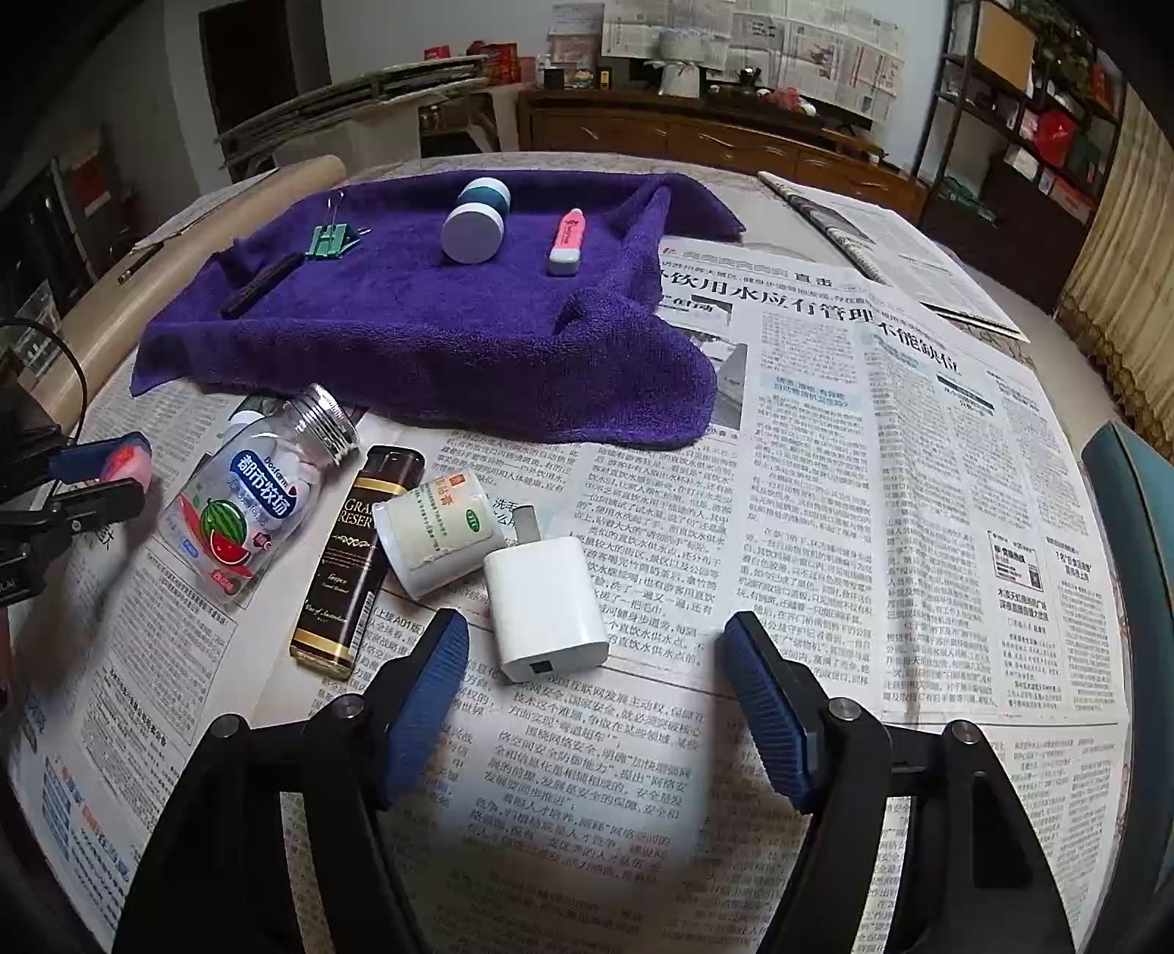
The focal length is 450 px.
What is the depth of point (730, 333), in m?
0.202
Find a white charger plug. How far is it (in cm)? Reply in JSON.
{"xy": [548, 624], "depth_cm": 9.9}
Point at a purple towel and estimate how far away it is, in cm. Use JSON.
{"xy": [511, 349], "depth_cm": 13.6}
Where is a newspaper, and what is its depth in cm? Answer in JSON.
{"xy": [882, 492], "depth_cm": 15.0}
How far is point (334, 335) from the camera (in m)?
0.146
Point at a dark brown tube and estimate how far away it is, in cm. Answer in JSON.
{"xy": [352, 568], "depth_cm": 12.2}
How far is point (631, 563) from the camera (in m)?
0.136
